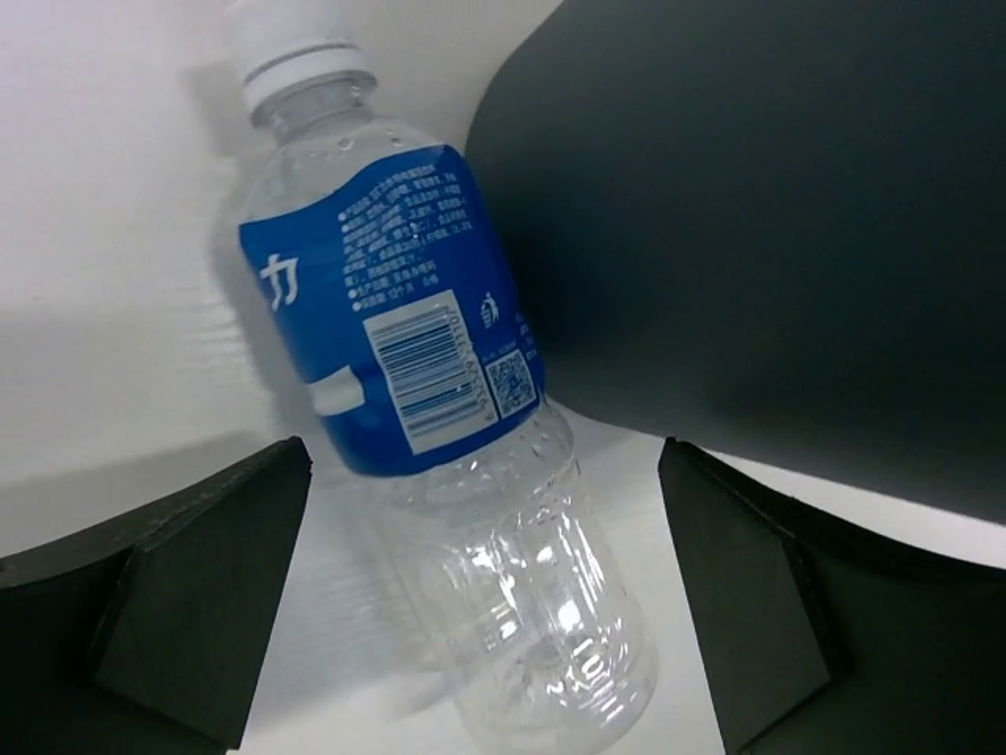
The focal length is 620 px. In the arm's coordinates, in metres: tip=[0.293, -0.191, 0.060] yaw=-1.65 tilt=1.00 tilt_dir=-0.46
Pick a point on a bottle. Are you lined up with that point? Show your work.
Bottle: at (371, 247)
Going straight down, the gripper lands at: (481, 454)
Offset right in the image ~ -0.028 m
Offset up in the image ~ 0.047 m
Image right, in the arm's axes = (cos(yaw), sin(yaw)) = (cos(-1.65), sin(-1.65)) = (-0.079, -0.997)
Image up, in the arm's axes = (-sin(yaw), cos(yaw)) = (0.997, -0.079)
Move = offset right * image right + offset up * image up = -0.028 * (-0.079, -0.997) + 0.047 * (0.997, -0.079) = (0.049, 0.024) m
New position = tip + move = (0.293, -0.191) + (0.049, 0.024) = (0.342, -0.167) m
Distance to move = sqrt(0.049**2 + 0.024**2) = 0.055 m
Lined up (within 0.02 m)? 0.055 >= 0.02, so no
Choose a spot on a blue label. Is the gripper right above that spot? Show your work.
Blue label: at (389, 290)
Going straight down, the gripper lands at: (481, 454)
Offset right in the image ~ -0.024 m
Offset up in the image ~ 0.037 m
Image right, in the arm's axes = (cos(yaw), sin(yaw)) = (cos(-1.65), sin(-1.65)) = (-0.079, -0.997)
Image up, in the arm's axes = (-sin(yaw), cos(yaw)) = (0.997, -0.079)
Move = offset right * image right + offset up * image up = -0.024 * (-0.079, -0.997) + 0.037 * (0.997, -0.079) = (0.039, 0.021) m
New position = tip + move = (0.293, -0.191) + (0.039, 0.021) = (0.332, -0.170) m
Distance to move = sqrt(0.039**2 + 0.021**2) = 0.044 m
Lined up (within 0.02 m)? 0.044 >= 0.02, so no
